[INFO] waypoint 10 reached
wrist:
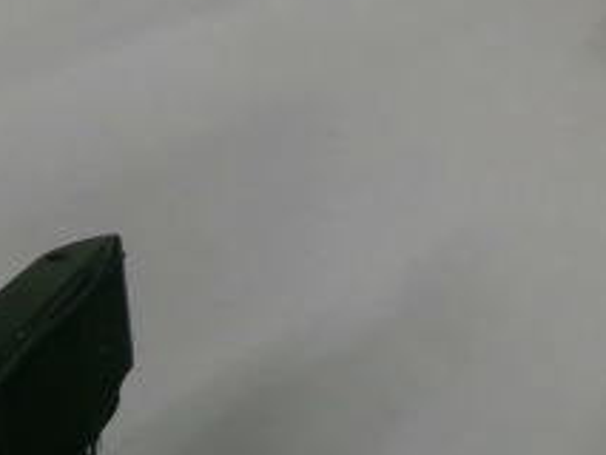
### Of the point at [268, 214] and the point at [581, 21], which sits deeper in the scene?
The point at [581, 21]

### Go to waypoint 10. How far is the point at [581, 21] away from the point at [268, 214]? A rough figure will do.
Around 14 cm

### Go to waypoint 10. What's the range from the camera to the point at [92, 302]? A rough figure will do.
Around 8 cm

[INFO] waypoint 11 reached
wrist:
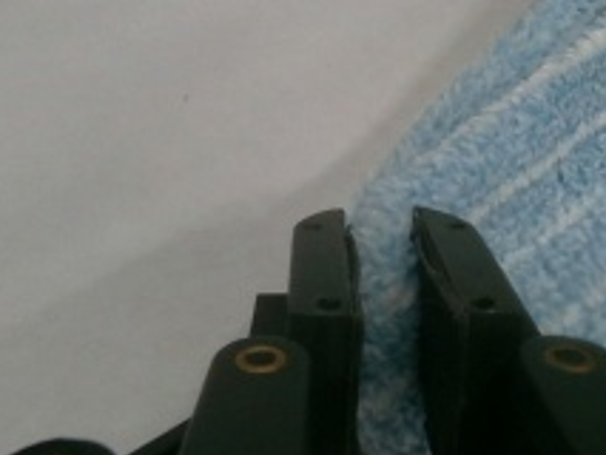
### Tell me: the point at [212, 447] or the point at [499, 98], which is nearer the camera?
The point at [212, 447]

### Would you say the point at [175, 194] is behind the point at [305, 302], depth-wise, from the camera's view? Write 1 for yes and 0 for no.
1

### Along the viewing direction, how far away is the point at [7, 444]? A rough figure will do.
Around 10 cm

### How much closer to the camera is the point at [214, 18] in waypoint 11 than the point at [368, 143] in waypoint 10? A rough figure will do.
3 cm

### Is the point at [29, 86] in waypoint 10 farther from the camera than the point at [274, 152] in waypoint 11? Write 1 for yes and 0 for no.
1

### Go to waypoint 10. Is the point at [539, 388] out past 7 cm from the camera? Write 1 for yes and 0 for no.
1

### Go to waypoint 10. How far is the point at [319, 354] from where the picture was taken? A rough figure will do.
Around 14 cm

